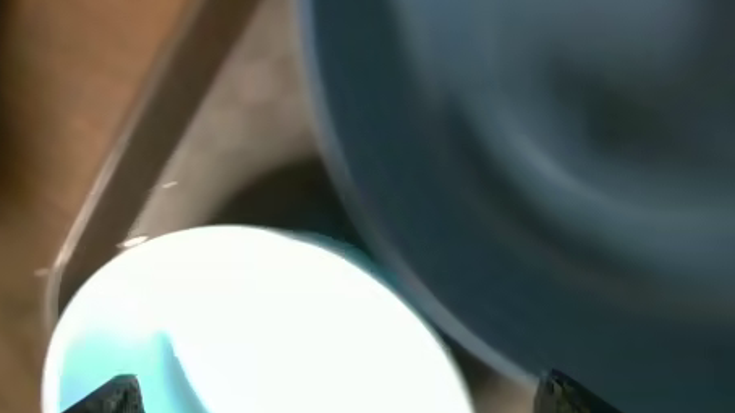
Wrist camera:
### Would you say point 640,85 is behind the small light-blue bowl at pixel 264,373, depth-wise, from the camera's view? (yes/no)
No.

